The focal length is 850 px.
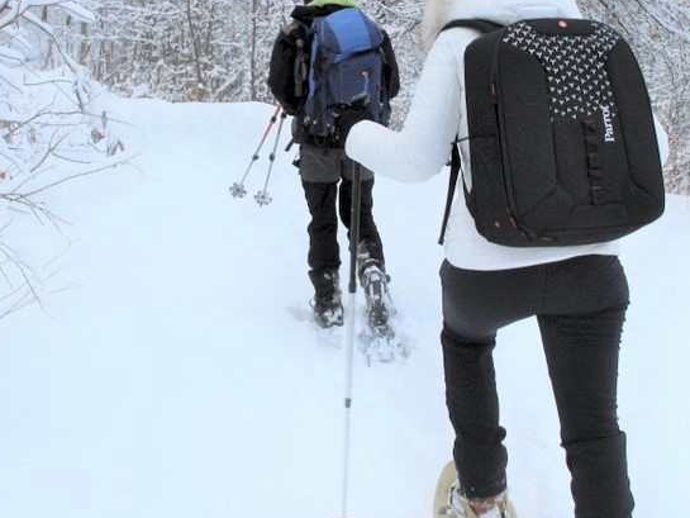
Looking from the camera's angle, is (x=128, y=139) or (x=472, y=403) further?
(x=128, y=139)

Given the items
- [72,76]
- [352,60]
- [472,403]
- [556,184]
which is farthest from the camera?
[352,60]

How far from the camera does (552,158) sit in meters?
2.17

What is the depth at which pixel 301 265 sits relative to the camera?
578 centimetres

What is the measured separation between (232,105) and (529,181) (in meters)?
7.23

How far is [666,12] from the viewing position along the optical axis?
11244 mm

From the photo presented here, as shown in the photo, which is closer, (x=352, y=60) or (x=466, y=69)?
(x=466, y=69)

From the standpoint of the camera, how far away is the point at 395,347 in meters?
4.37

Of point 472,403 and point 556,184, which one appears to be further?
point 472,403

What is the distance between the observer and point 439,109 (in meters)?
2.35

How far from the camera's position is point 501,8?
230 cm

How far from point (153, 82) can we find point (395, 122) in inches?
163

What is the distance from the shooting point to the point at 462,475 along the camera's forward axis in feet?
8.98

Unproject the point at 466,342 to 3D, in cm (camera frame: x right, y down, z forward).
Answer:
(36, 24, 261)

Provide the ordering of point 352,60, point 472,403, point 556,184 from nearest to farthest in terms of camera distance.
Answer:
point 556,184 → point 472,403 → point 352,60

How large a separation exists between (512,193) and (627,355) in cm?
209

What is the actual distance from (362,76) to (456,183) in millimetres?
1772

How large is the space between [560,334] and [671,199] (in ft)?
16.8

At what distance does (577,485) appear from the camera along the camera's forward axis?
2.42m

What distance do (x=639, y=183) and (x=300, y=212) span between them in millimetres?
4812

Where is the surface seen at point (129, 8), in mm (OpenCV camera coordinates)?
(-3363, -3912, 12807)

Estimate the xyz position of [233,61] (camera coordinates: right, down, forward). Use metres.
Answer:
(-1.80, -3.19, 13.41)

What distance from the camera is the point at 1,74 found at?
258 centimetres
